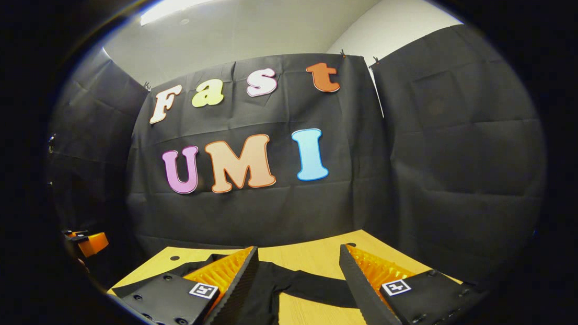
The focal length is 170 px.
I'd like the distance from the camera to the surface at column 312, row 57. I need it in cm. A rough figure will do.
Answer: It's about 100 cm away.
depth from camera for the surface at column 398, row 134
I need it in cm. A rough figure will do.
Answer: About 86 cm from the camera.
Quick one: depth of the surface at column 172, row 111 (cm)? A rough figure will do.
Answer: 92 cm from the camera.
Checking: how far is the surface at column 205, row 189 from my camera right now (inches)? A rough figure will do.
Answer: Somewhere near 34 in.
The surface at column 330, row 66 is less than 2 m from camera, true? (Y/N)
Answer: Y
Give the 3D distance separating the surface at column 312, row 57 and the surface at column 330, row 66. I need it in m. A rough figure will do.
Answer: Straight line: 0.15 m.
